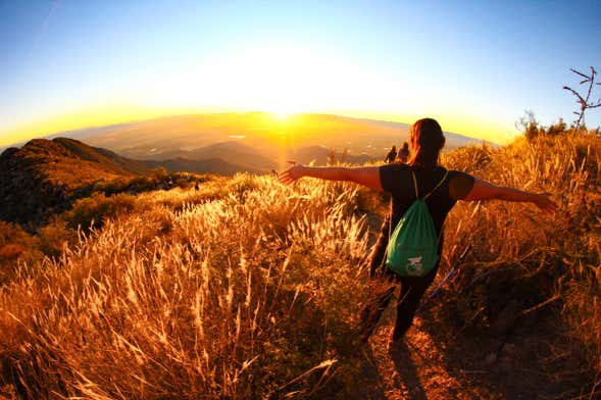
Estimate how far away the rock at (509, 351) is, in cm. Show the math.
Edges: (500, 351), (521, 351)
Actual span ~ 18.7 cm
Span in the image = 521 - 500 = 21 px
Focal length ~ 290 px
Distance = focal length * actual span / span in the image = 290 * 18.7 / 21 = 258.2 cm
